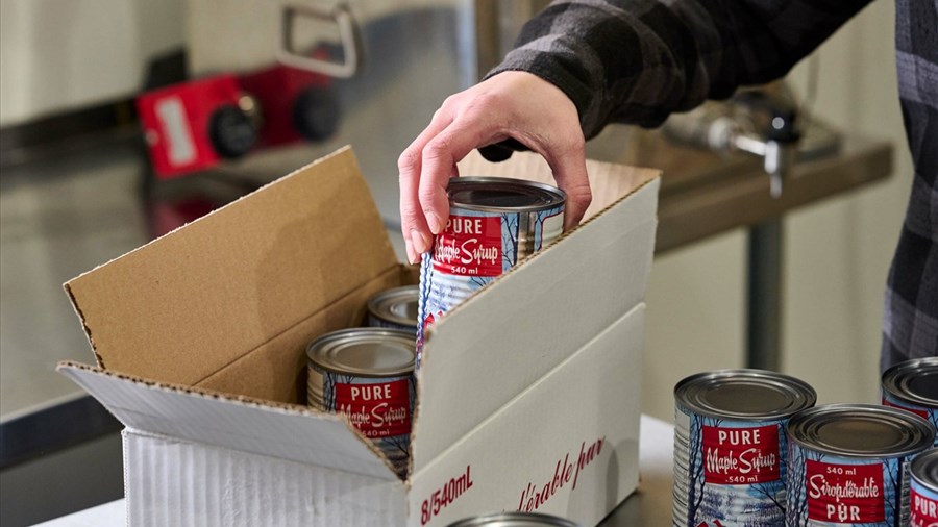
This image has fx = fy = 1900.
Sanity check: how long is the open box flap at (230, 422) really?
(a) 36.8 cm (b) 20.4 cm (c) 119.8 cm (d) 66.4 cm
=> b
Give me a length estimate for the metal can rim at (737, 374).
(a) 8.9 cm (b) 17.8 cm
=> a
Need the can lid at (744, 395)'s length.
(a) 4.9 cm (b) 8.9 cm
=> b
